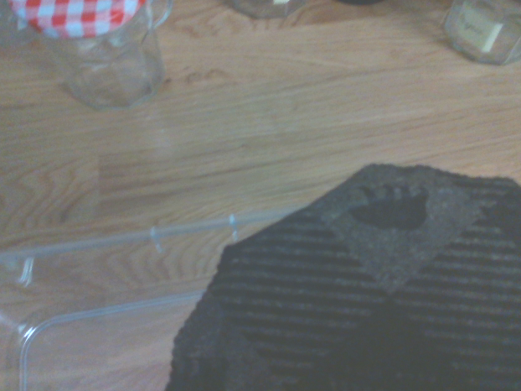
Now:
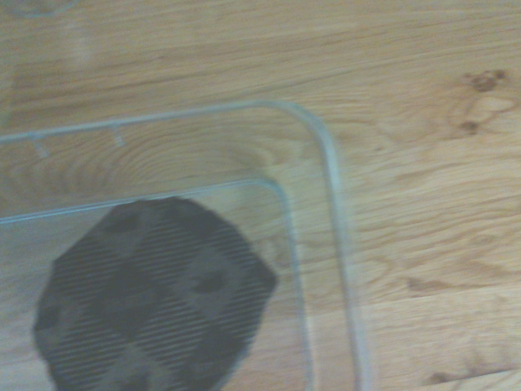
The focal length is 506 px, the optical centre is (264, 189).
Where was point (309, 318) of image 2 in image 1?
out of view
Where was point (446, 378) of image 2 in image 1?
out of view
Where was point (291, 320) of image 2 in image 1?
out of view
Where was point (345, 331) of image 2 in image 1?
out of view
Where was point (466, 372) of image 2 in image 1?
out of view
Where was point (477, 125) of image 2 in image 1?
out of view
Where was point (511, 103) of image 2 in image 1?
out of view
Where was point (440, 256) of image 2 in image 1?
out of view
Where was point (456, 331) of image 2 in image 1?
out of view
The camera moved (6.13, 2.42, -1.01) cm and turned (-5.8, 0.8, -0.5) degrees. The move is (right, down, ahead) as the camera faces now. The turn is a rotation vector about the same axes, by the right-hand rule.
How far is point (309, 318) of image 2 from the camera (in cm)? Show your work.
Match in image 1: out of view, so can't triangulate
Estimated depth ~ 31.1 cm
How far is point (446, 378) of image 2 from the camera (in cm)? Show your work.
Match in image 1: out of view, so can't triangulate
Estimated depth ~ 30.4 cm
